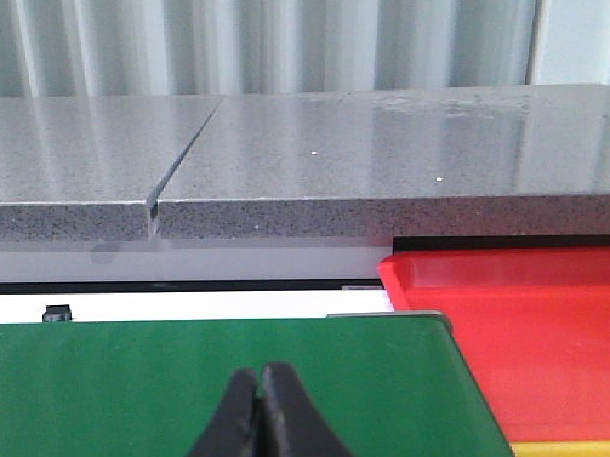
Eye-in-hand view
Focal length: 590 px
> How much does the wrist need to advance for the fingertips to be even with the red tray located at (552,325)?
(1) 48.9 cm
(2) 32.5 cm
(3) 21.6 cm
2
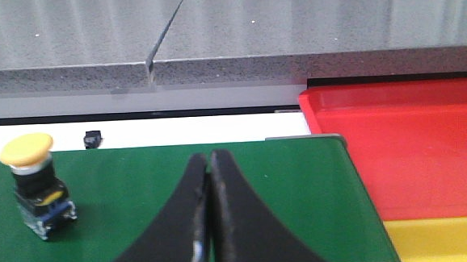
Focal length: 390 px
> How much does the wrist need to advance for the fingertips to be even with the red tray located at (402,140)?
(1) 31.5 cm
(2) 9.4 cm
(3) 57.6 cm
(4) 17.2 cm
1
